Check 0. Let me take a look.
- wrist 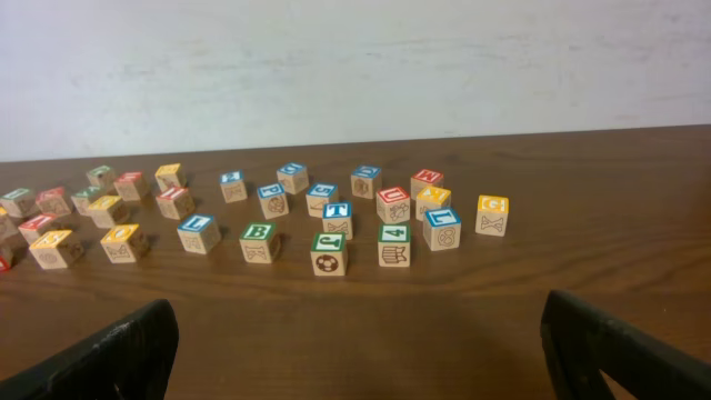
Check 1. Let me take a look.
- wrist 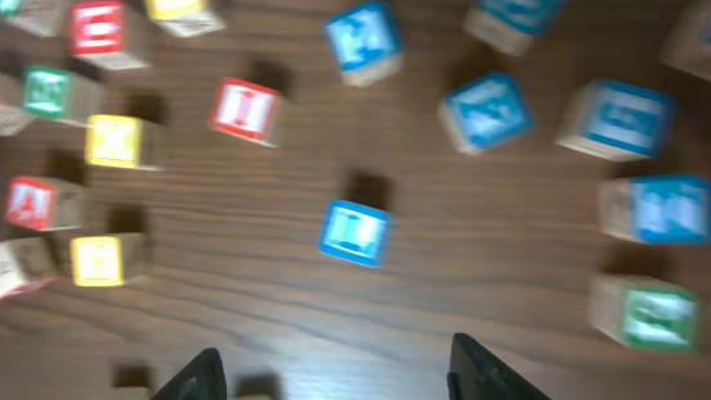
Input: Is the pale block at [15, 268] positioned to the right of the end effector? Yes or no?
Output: No.
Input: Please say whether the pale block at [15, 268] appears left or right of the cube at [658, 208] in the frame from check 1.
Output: Left.
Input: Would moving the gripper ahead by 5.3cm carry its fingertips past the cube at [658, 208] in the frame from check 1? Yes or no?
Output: No.
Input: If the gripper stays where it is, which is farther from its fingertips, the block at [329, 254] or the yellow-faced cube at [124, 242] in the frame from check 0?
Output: The yellow-faced cube.
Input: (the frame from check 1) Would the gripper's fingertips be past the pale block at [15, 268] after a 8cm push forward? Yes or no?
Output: No.
